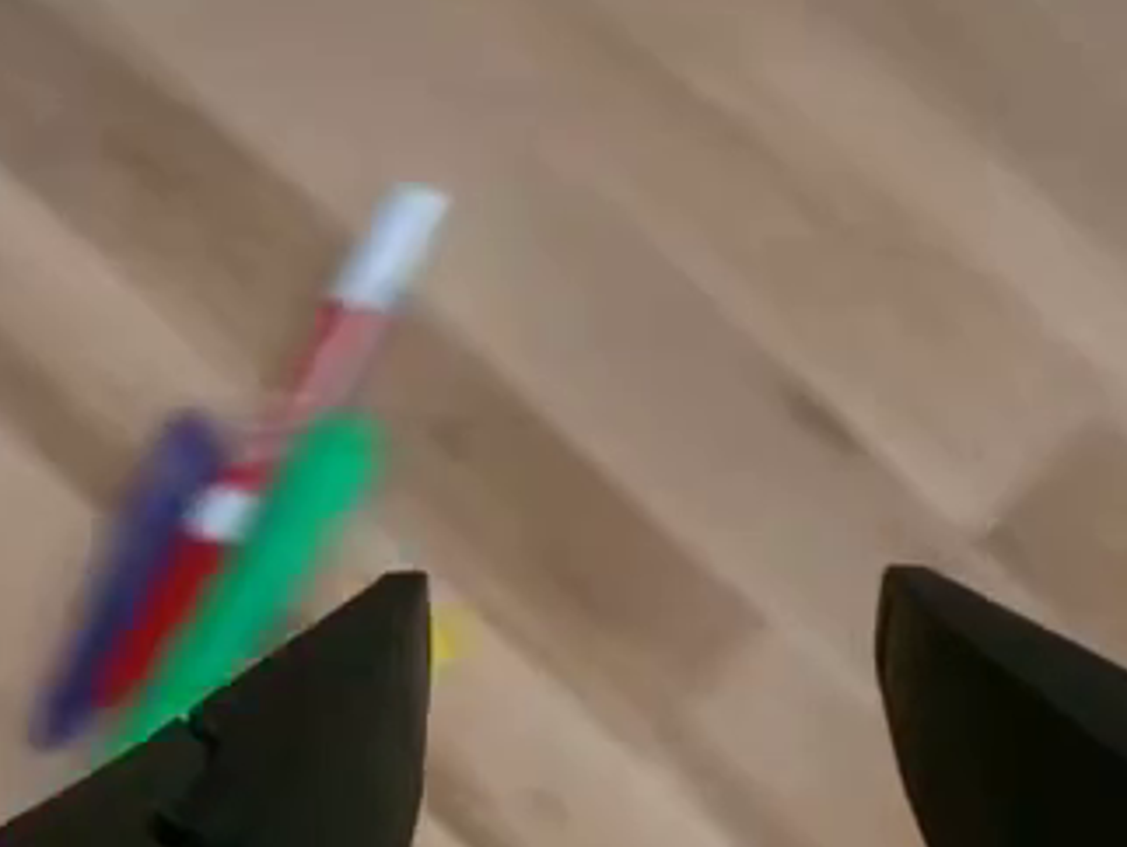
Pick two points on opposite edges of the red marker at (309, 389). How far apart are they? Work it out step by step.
True span ≈ 13.9 cm
Endpoints: (114, 704), (434, 189)
Span in the image = √((434 - 114)² + (704 - 189)²) = 606 px
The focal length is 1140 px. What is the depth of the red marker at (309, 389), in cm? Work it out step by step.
Distance from the camera = focal length · true span / span in the image = 1140 · 13.9 / 606 = 26.1 cm
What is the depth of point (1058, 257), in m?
0.242
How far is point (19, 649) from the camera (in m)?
0.266
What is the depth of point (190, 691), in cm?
25.8
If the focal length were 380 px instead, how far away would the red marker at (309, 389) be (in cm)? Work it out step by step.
Distance from the camera = focal length · true span / span in the image = 380 · 13.9 / 606 = 8.7 cm
